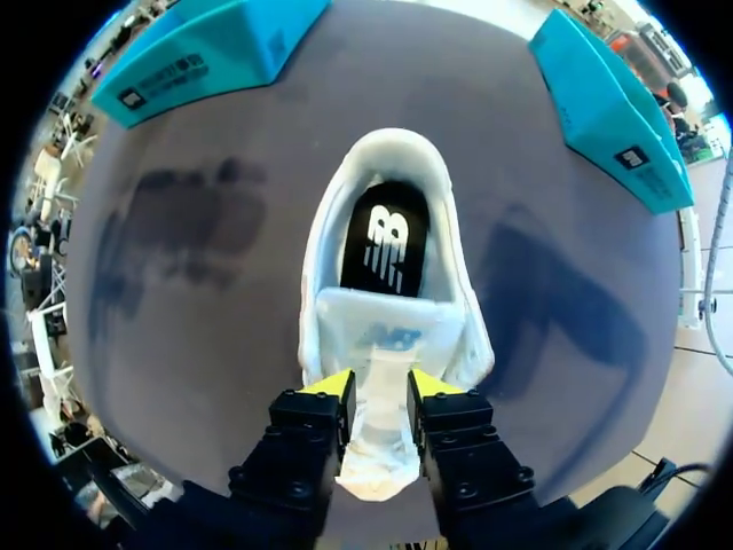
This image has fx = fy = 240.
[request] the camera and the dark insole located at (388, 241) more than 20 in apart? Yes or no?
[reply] No
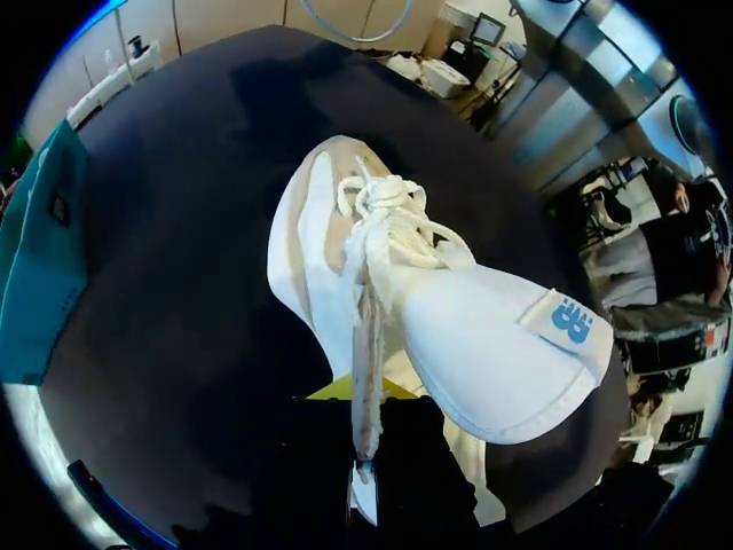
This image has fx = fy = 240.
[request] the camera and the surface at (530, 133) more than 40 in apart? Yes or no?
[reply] No
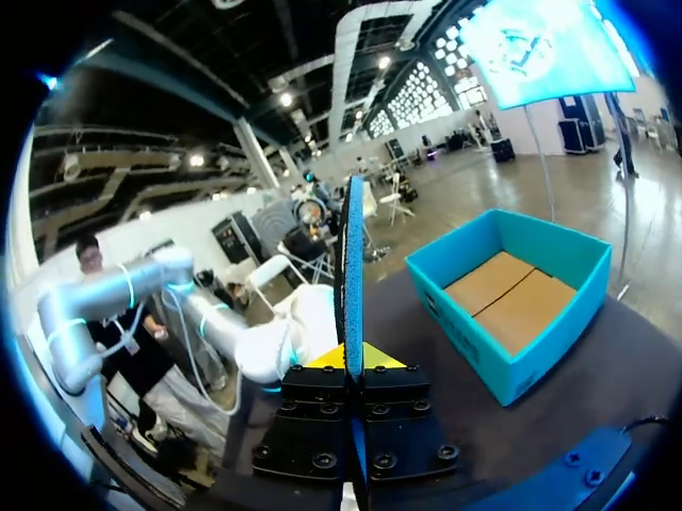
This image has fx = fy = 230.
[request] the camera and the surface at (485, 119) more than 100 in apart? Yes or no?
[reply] Yes
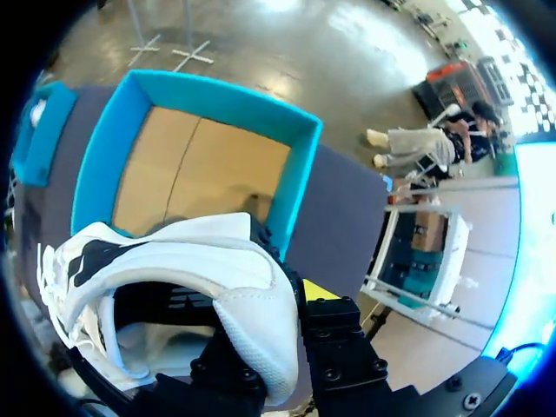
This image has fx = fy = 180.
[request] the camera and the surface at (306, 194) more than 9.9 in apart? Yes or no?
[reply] Yes
